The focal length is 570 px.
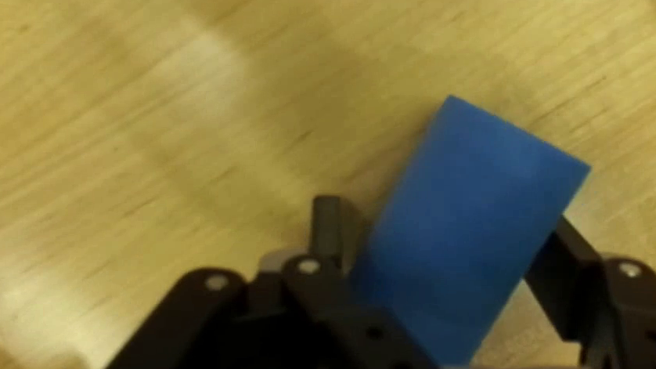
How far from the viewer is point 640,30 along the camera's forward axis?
0.510 ft

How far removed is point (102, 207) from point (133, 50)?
4.5cm

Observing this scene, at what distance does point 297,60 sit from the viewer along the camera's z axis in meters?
0.154

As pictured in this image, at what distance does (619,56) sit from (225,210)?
118mm

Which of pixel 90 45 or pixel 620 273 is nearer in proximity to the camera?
pixel 620 273

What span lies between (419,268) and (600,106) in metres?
0.072

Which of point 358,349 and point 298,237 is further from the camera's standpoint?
point 298,237

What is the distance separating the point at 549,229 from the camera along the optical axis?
13.9 centimetres

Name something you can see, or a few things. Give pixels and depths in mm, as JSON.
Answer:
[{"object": "blue cylinder toy", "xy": [471, 227], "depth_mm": 136}]

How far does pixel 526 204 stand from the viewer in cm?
13.3

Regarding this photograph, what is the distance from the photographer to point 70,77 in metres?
0.153

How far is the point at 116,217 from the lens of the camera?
0.538 ft

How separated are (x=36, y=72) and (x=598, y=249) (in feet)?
0.546

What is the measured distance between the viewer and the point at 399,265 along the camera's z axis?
143 mm

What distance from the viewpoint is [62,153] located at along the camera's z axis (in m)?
0.158

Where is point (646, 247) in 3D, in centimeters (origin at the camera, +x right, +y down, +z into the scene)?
(9.6, 1.9, 17.3)

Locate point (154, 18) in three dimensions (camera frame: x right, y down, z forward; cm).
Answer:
(-4.5, -4.4, 15.0)
